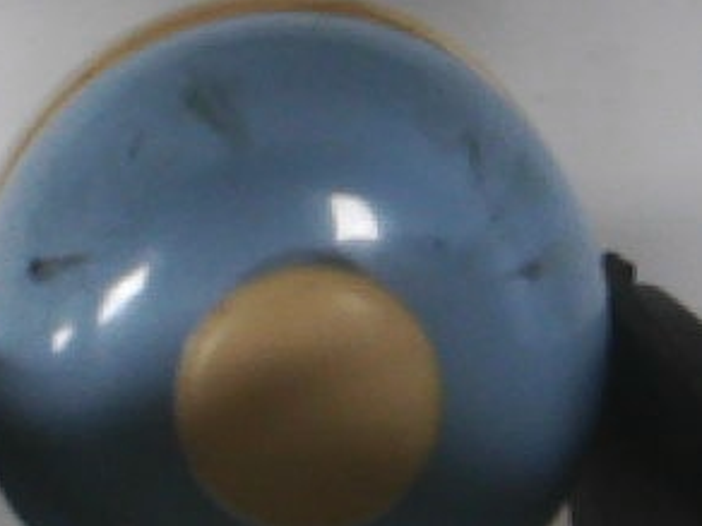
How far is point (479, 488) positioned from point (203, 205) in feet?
0.10

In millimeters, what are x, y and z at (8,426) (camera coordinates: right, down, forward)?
(-27, 13, 96)

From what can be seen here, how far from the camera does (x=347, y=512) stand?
9.3cm

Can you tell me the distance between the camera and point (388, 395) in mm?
91

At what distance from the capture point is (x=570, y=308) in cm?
10.0

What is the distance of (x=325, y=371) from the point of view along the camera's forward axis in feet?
0.29

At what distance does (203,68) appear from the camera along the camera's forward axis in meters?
0.09

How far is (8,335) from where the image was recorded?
0.309 feet

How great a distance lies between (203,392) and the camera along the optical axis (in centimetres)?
8.9

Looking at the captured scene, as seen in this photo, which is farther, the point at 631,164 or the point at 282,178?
the point at 631,164

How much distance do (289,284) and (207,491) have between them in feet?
0.06

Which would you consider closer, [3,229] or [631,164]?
[3,229]

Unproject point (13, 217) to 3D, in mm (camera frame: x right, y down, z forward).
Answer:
(-28, -4, 96)

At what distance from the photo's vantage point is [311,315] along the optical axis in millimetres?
89

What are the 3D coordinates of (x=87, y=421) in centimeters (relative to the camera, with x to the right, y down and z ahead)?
(-2.0, 1.2, 9.2)

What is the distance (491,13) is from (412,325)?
81 mm

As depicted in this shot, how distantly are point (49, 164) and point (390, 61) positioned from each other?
30 mm

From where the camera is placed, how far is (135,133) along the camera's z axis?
9.2 cm
